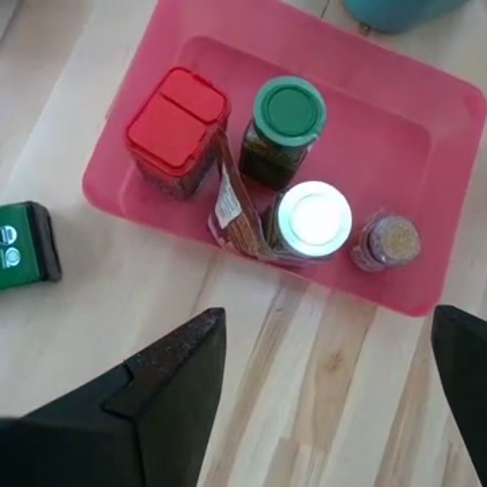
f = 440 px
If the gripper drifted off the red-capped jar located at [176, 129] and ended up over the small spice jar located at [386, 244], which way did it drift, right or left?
Right
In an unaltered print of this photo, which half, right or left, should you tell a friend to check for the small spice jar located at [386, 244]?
Right
